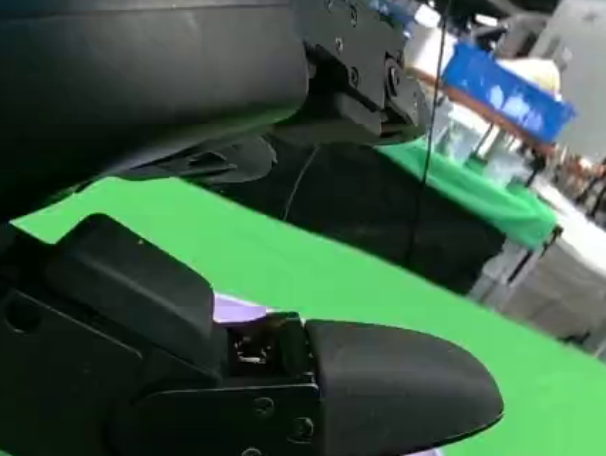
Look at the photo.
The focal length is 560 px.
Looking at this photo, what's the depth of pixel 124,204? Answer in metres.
0.423 metres
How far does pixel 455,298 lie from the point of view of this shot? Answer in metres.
0.605 metres
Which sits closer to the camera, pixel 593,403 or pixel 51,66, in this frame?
Pixel 51,66
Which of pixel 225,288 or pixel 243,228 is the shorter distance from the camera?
Pixel 225,288
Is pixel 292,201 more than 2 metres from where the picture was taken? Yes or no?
No
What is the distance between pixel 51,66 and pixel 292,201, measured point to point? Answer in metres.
0.845 metres
